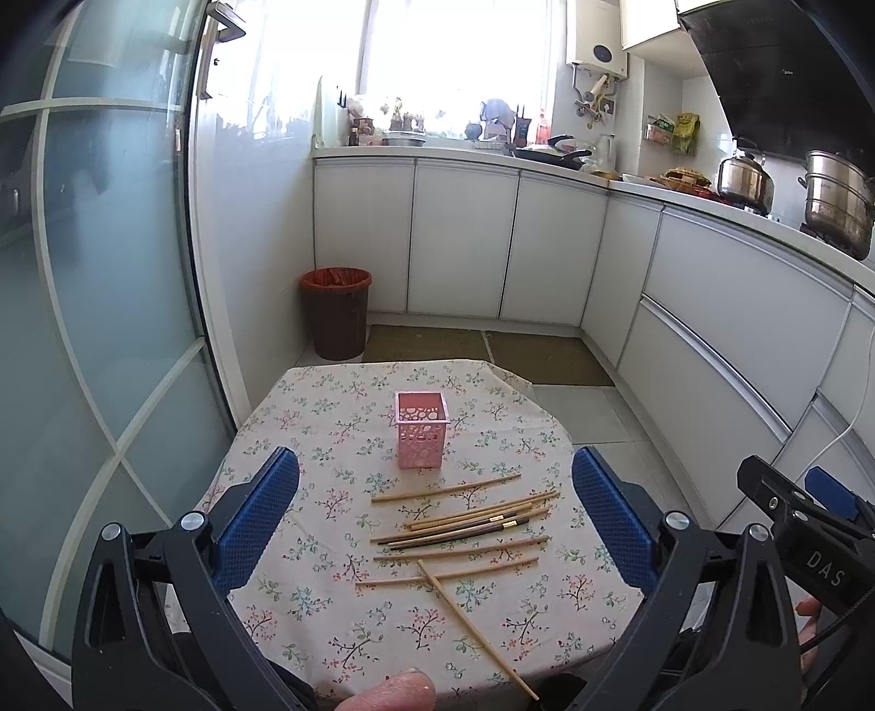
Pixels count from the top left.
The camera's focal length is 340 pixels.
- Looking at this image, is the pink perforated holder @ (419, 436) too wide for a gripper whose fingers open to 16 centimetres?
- Nope
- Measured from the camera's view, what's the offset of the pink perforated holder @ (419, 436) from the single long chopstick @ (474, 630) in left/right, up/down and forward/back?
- Left by 6.8 centimetres, up by 19.8 centimetres, forward by 19.0 centimetres
